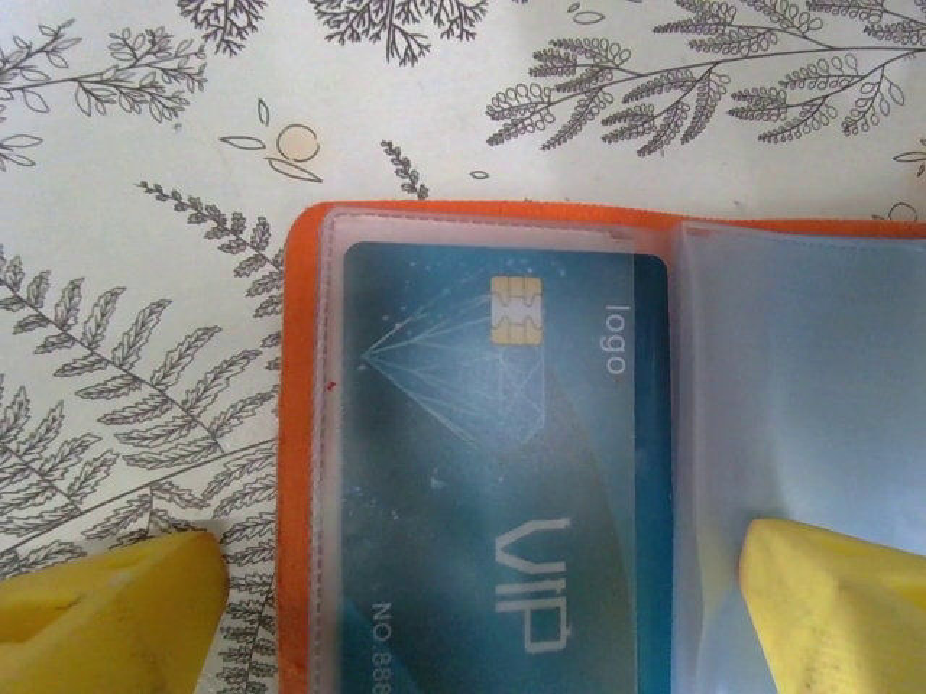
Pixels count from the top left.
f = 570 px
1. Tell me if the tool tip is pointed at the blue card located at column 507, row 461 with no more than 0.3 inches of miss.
no
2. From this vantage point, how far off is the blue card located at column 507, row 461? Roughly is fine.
3 inches
